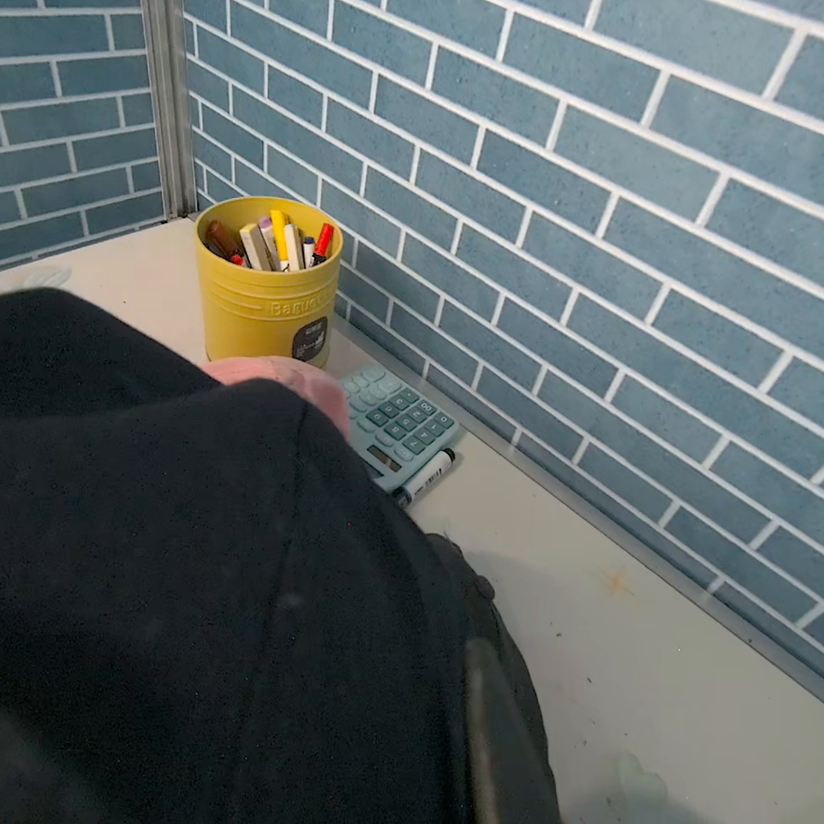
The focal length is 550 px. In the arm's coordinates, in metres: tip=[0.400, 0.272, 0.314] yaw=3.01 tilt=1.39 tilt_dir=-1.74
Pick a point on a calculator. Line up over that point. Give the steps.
Calculator: pixel (400, 429)
Where the gripper would land: below the picture
Offset right in the picture ≈ 0.026 m
Offset up in the picture ≈ 0.325 m
Picture right, in the arm's axes = (cos(yaw), sin(yaw)) = (cos(3.01), sin(3.01)) = (-0.991, 0.131)
Picture up, in the arm's axes = (-sin(yaw), cos(yaw)) = (-0.131, -0.991)
Move = offset right * picture right + offset up * picture up = 0.026 * (-0.991, 0.131) + 0.325 * (-0.131, -0.991) = (-0.068, -0.319) m
New position = tip + move = (0.400, 0.272) + (-0.068, -0.319) = (0.332, -0.047) m
Length of the move = sqrt((-0.068)^2 + (-0.319)^2) = 0.326 m
Lined up before the move (within 0.02 m)? 0.326 >= 0.02, so no
